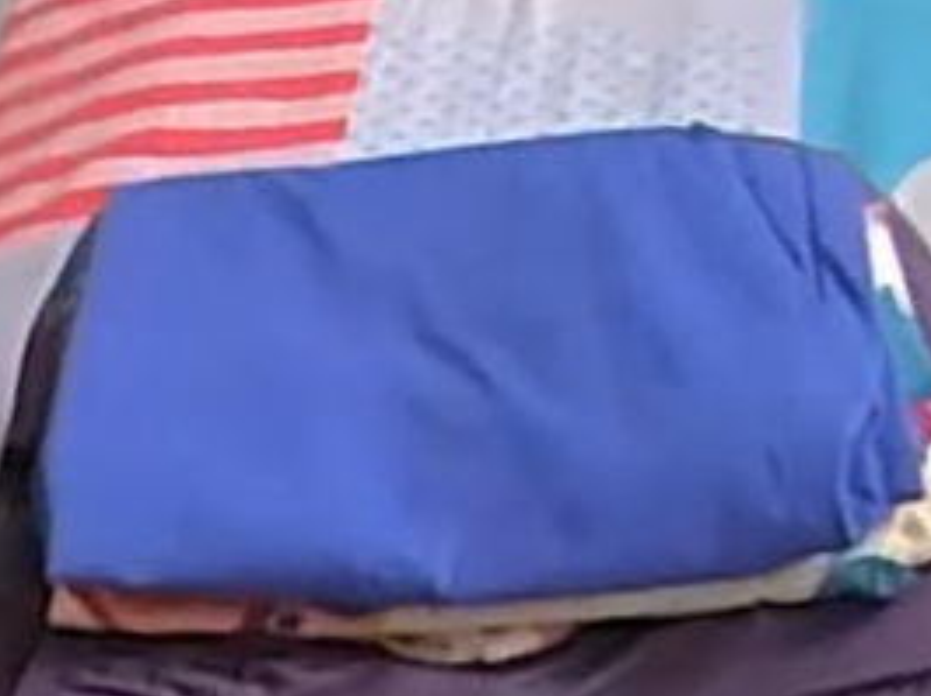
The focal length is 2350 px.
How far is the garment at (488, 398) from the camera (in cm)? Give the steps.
Opposite edges: (43, 464), (928, 364)
True size ≈ 23.2 cm
Apparent size = sqrt((928 - 43)^2 + (464 - 364)^2) = 891 px
Depth = focal length * true size / apparent size = 2350 * 23.2 / 891 = 61.2 cm
